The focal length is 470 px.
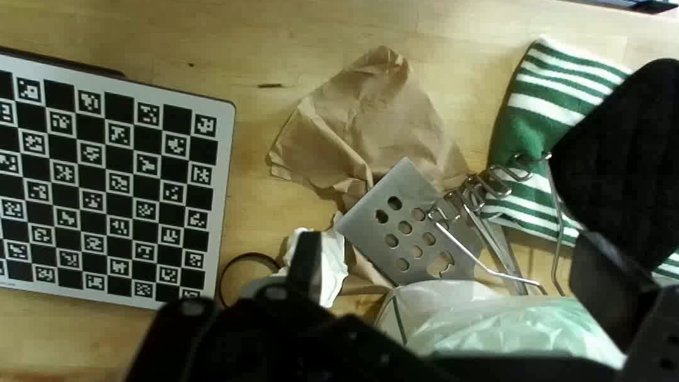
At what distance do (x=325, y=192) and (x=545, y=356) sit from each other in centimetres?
33.6

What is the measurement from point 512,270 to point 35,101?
0.422m

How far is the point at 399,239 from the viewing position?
0.425 meters

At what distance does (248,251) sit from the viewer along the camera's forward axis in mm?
426

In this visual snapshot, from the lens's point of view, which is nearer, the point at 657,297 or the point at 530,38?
the point at 657,297

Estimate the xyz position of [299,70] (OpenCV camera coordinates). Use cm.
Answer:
(-3.5, -10.5, 41.0)

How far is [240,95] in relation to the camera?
0.409 meters

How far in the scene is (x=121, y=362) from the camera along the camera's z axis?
42.8 centimetres

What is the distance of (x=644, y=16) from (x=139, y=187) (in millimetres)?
470

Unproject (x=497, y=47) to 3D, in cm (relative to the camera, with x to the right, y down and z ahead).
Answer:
(14.4, -13.0, 42.0)

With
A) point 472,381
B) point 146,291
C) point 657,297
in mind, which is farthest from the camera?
point 146,291

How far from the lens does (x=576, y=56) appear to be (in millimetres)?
417

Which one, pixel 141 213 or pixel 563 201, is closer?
pixel 141 213

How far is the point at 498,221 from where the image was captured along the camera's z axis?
0.434 meters

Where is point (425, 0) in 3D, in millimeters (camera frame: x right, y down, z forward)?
(75, -168, 411)

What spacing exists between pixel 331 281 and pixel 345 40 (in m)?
0.212

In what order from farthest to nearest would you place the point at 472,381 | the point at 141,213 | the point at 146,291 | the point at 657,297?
the point at 146,291 > the point at 141,213 > the point at 657,297 > the point at 472,381

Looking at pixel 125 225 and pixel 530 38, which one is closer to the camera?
pixel 125 225

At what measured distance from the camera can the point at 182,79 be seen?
40.3cm

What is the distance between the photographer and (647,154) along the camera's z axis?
16.53 inches

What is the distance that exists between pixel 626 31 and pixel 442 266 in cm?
27.7

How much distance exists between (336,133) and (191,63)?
0.136 meters

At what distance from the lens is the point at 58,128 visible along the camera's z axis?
0.345 m
